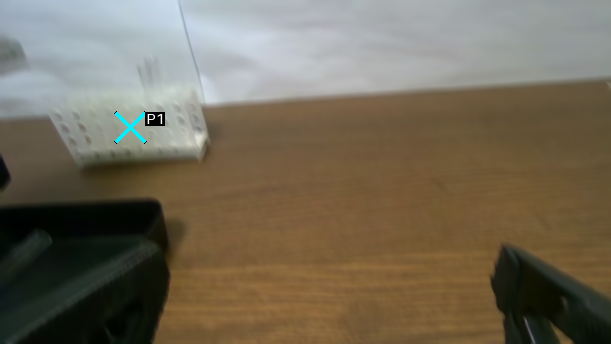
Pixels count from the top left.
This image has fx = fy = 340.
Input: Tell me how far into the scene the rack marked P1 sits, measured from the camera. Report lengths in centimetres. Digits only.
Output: 44.7
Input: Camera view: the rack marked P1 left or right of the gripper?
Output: left
